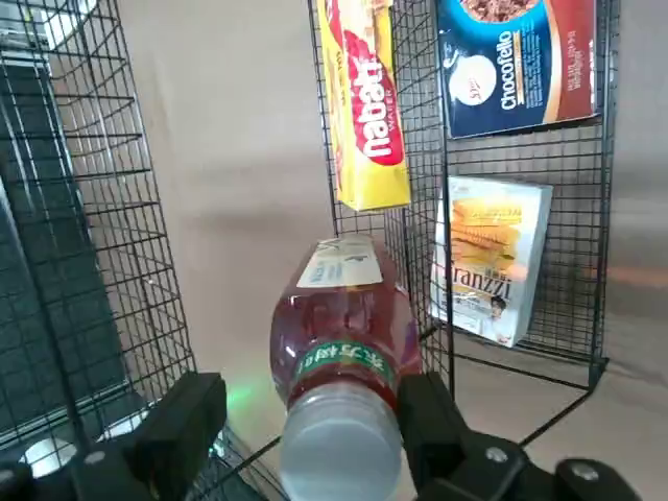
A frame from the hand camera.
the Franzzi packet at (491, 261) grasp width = 0.101 metres
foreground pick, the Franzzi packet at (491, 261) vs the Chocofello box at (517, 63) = The Chocofello box
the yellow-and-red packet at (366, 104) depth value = 0.240 metres
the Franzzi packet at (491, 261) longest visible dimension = 0.156 metres
